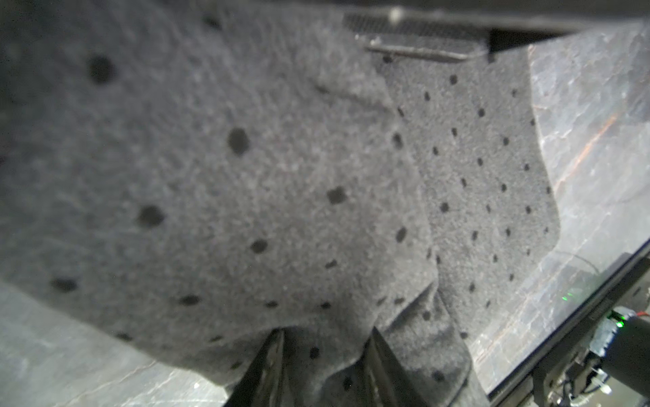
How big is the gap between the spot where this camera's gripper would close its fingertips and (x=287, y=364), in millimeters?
18

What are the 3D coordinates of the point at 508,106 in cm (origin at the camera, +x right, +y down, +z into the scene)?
(9.8, -4.9, 12.0)

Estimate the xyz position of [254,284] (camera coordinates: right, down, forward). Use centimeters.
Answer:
(-2.4, 2.6, 7.9)

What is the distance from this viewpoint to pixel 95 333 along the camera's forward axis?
0.258ft

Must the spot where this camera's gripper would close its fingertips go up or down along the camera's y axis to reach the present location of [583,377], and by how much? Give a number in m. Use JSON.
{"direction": "down", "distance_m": 0.117}

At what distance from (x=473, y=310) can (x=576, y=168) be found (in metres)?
0.134

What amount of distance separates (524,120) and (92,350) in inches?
8.67

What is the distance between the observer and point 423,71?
0.311 feet

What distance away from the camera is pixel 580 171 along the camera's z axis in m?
0.170

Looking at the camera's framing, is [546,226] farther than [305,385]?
Yes

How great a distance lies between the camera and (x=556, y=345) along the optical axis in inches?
8.73

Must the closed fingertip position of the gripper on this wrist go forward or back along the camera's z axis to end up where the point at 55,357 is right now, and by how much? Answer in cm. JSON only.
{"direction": "back", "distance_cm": 1.9}

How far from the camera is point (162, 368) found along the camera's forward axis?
0.090 metres

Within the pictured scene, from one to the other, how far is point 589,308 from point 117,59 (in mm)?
387

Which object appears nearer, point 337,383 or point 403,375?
point 403,375

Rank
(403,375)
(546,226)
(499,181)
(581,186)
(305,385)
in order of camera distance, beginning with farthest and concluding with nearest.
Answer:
1. (581,186)
2. (546,226)
3. (499,181)
4. (305,385)
5. (403,375)

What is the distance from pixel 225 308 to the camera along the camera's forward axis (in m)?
0.078

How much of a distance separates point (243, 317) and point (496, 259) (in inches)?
5.47

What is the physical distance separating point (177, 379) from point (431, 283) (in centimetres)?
11.6

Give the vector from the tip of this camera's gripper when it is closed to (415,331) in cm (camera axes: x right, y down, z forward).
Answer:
(4.2, 0.4, 0.9)

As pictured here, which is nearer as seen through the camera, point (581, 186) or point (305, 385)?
point (305, 385)

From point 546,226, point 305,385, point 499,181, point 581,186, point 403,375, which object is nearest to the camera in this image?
point 403,375

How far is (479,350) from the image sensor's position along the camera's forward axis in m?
0.176

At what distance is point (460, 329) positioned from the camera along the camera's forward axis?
0.422 feet

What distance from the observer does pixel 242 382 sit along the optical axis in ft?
0.211

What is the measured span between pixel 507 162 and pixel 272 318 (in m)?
0.145

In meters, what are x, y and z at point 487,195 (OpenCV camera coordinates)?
(0.089, -0.004, 0.123)
